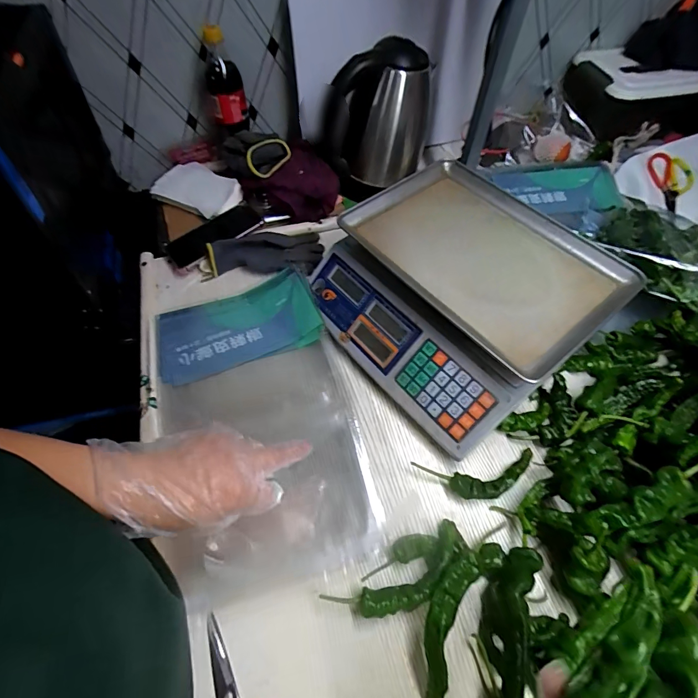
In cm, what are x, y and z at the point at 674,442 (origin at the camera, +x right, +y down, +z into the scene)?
(33.8, 9.7, 39.6)

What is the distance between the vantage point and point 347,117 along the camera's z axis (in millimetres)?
624

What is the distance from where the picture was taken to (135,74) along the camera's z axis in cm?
70.8

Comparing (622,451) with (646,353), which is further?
(646,353)

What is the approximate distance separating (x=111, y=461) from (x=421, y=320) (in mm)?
354

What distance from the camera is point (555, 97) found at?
84.2 centimetres

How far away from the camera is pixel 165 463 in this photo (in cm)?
30.8

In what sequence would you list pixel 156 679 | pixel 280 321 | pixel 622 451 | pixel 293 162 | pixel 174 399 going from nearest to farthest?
pixel 156 679 < pixel 622 451 < pixel 174 399 < pixel 280 321 < pixel 293 162

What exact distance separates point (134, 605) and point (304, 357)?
351 millimetres

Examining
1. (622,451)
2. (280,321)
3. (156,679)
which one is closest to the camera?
(156,679)

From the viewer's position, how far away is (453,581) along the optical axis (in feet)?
1.182

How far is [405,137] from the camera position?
662mm

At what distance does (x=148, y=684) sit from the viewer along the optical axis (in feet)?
0.773

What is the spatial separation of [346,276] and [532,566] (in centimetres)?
40.4

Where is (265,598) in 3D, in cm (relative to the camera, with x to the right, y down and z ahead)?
(-8.7, 26.0, 39.7)

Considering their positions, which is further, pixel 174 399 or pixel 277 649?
pixel 174 399

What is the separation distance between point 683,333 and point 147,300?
2.524 ft

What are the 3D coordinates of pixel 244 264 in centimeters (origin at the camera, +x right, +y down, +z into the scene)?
(-17.8, -14.3, 64.7)

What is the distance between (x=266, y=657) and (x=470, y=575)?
21.4 centimetres

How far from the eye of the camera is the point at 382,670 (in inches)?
14.42

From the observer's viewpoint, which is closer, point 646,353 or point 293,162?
point 646,353

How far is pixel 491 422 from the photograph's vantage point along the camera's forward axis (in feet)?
1.413

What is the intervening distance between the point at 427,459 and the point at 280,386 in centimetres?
21.7
